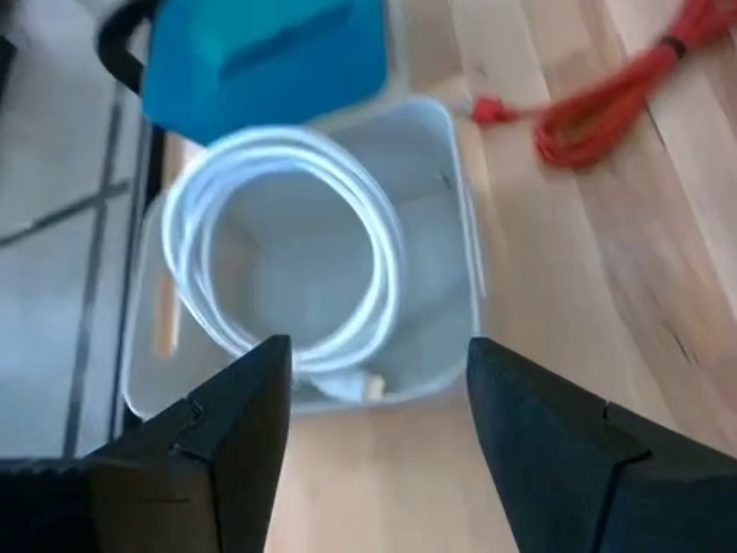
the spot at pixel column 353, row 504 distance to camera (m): 0.278
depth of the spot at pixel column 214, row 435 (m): 0.062
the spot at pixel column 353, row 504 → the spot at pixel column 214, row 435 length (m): 0.242
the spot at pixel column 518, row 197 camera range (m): 0.295
